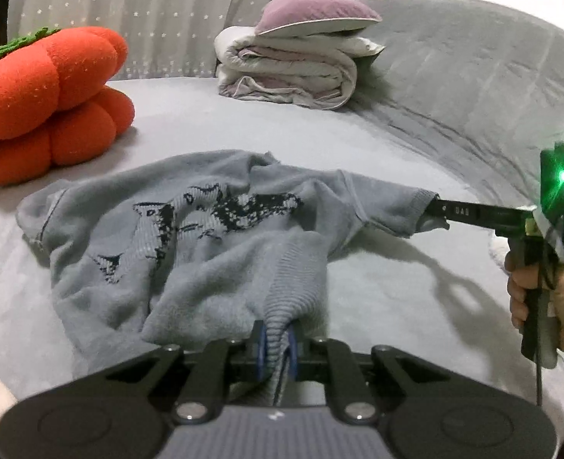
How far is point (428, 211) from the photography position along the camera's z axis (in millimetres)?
275

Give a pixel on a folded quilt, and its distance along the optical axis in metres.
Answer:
[289,75], 0.883 metres

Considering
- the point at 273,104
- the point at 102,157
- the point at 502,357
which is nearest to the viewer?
the point at 502,357

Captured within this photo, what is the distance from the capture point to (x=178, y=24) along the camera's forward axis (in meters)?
1.39

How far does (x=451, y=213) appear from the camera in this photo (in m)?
0.24

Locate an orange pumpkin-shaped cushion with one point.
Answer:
(43, 106)

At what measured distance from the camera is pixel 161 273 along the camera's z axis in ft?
0.71

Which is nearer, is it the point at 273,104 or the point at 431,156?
the point at 431,156

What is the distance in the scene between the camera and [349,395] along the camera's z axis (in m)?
0.06

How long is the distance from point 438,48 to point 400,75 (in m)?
0.18

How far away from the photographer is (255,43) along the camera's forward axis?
77.5 centimetres

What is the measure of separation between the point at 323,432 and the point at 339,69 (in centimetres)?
106.2

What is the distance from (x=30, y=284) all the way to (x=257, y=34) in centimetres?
87.1

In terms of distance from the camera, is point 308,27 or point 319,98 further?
point 319,98

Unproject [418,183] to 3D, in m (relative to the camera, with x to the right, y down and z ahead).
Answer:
(0.269, -0.097, 0.524)

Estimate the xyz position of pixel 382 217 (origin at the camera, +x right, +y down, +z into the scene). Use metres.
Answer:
(0.105, -0.014, 0.291)

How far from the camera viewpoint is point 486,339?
0.785ft

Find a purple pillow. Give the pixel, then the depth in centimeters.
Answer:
[317, 14], 67.8 centimeters

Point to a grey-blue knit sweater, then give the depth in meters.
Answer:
(186, 233), 0.247 meters

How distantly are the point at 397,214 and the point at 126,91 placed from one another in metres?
0.98

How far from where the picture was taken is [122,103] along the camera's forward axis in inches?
17.24
